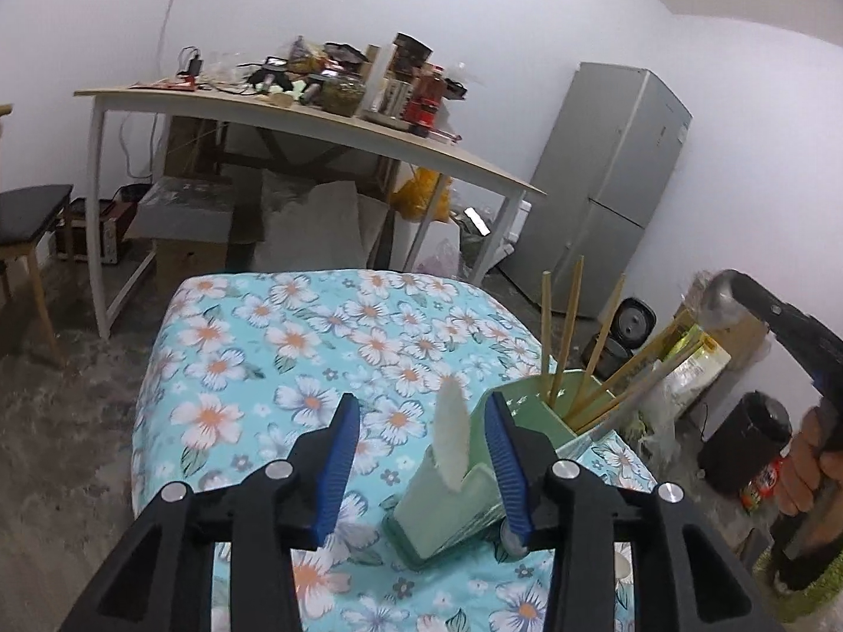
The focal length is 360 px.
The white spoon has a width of 0.7 inches.
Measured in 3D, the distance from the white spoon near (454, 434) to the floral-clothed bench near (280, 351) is 11.1 inches.
